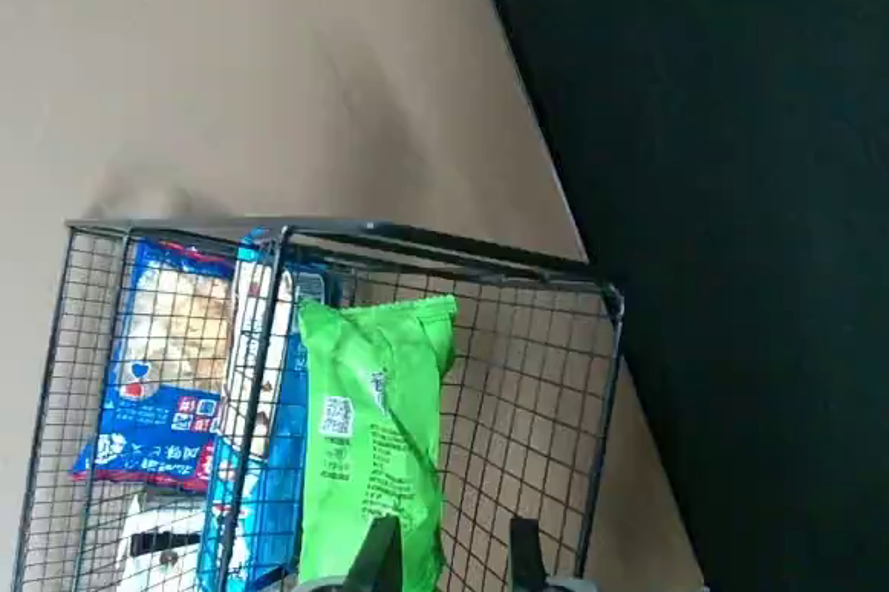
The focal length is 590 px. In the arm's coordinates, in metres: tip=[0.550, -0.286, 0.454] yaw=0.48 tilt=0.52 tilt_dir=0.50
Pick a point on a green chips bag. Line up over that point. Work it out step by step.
Green chips bag: at (375, 441)
Where the gripper would land: (426, 516)
Gap right in the image ≈ -0.012 m
Gap up in the image ≈ 0.022 m
Image right, in the arm's axes = (cos(yaw), sin(yaw)) = (cos(0.48), sin(0.48)) = (0.887, 0.462)
Image up, in the arm's axes = (-sin(yaw), cos(yaw)) = (-0.462, 0.887)
Move = gap right × image right + gap up × image up = -0.012 × (0.887, 0.462) + 0.022 × (-0.462, 0.887) = (-0.021, 0.014) m
Target = tip + move = (0.550, -0.286) + (-0.021, 0.014) = (0.529, -0.272) m
Length of the move = √((-0.021)² + 0.014²) = 0.025 m
Lined up to begin with (within 0.02 m)? 0.025 ≥ 0.02, so no
